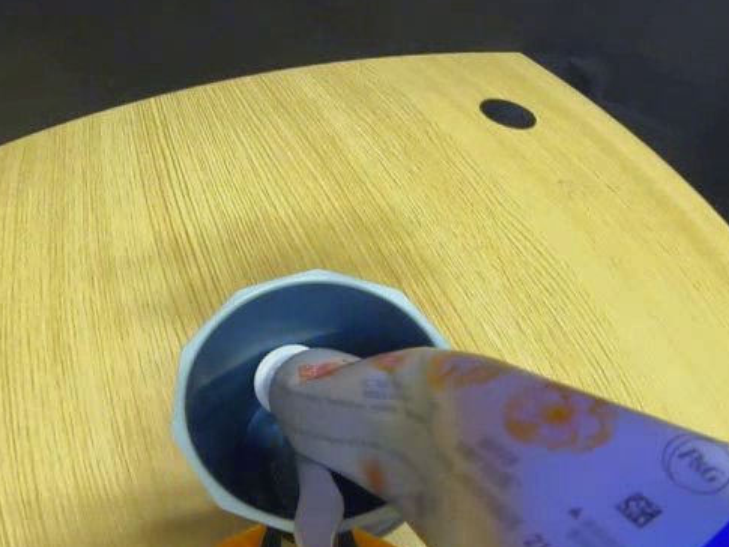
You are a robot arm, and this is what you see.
Operator: Along the viewing direction, how far away is point (133, 331) (m)? Leave out the unit.
Robot: 0.301
Operator: Which is nearest the camera out of point (45, 362) and point (9, 543)?
Robot: point (9, 543)
Operator: From the camera, how far is point (32, 382) (m)? Leave out the unit.
Robot: 0.270
Operator: Of the two, point (96, 535) and point (160, 340), which one is farther back?
Robot: point (160, 340)
Operator: I need the actual distance from point (45, 362) to point (9, 543), not the on-screen one. (in m) Leave out the unit.
Robot: 0.151
